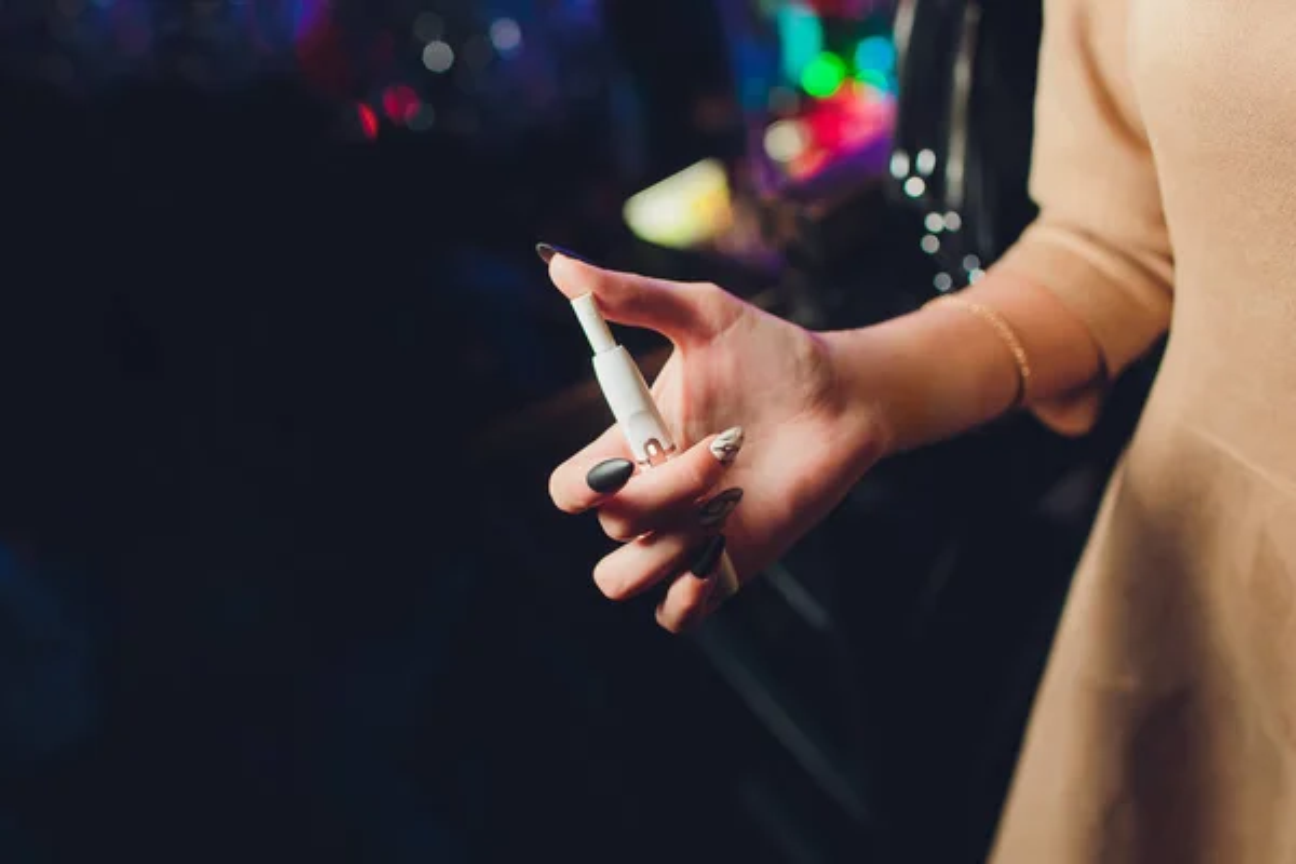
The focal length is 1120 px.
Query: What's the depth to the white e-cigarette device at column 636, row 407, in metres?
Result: around 0.363 metres
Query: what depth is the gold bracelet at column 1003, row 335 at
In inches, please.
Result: around 17.3 inches
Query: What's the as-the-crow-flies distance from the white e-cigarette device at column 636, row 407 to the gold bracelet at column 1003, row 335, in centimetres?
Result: around 16.4 centimetres
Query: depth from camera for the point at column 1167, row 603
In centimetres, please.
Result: around 42.8 centimetres
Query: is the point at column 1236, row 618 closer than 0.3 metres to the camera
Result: no
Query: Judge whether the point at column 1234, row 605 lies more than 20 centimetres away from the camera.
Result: yes
